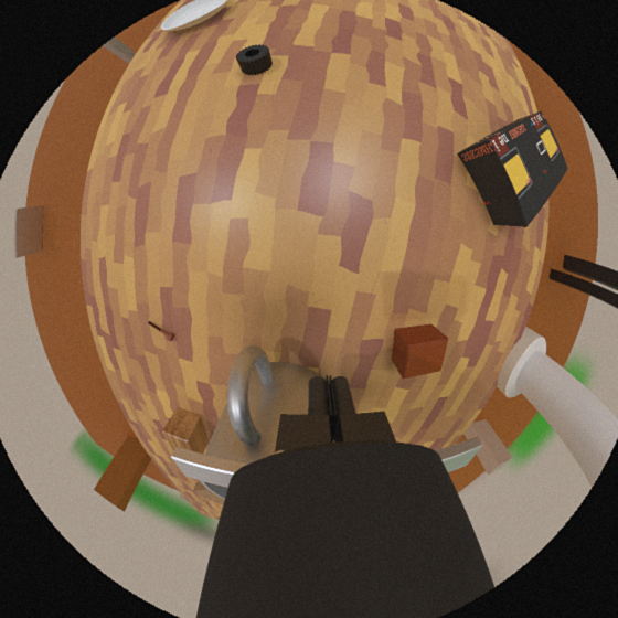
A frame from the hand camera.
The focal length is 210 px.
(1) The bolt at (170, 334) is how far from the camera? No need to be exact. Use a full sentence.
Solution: Measured from the camera, the bolt at (170, 334) is 14 cm away.
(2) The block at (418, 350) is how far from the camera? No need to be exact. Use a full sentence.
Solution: Measured from the camera, the block at (418, 350) is 12 cm away.
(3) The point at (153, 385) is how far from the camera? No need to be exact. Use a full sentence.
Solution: Measured from the camera, the point at (153, 385) is 17 cm away.
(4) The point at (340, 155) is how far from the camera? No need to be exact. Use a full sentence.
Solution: Measured from the camera, the point at (340, 155) is 11 cm away.
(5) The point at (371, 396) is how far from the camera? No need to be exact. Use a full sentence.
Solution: Measured from the camera, the point at (371, 396) is 17 cm away.
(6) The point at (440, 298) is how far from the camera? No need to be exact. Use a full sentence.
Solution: Measured from the camera, the point at (440, 298) is 14 cm away.
